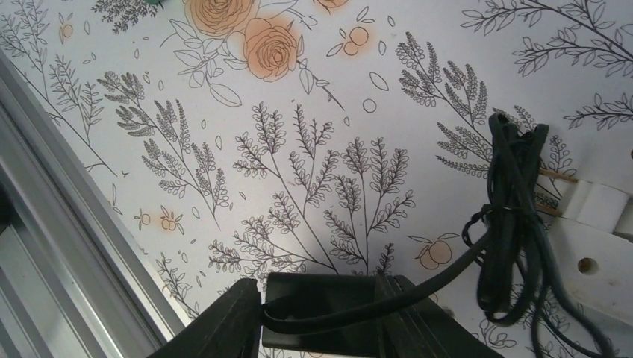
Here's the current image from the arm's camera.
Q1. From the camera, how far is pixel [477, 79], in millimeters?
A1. Depth: 130 millimeters.

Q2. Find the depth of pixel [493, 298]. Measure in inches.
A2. It's 4.2 inches away.

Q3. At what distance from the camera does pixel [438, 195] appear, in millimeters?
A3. Looks like 133 millimeters.

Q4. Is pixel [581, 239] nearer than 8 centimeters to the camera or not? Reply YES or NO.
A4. NO.

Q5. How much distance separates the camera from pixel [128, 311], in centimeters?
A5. The depth is 17.0 centimeters.

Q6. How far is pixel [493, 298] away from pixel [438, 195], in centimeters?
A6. Close to 4.3 centimeters.

